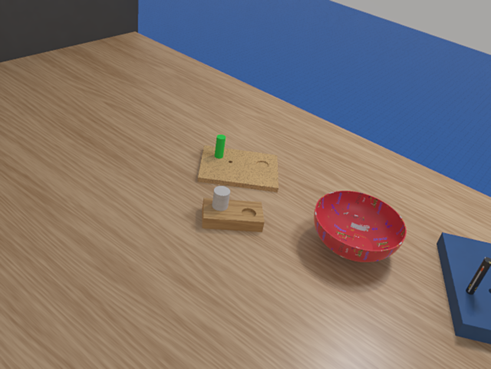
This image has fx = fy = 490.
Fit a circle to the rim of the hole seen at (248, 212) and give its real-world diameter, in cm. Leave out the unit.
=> 2.5
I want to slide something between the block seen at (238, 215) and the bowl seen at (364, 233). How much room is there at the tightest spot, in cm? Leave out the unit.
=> 8.2
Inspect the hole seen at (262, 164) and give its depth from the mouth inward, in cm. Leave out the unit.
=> 0.3
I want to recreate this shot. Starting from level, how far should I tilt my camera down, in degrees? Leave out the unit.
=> 35
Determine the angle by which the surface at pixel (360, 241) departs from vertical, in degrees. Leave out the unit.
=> 90
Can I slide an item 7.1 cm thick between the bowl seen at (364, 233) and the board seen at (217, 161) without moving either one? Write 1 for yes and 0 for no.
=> 1
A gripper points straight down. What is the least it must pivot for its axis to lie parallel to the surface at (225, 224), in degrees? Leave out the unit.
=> 0
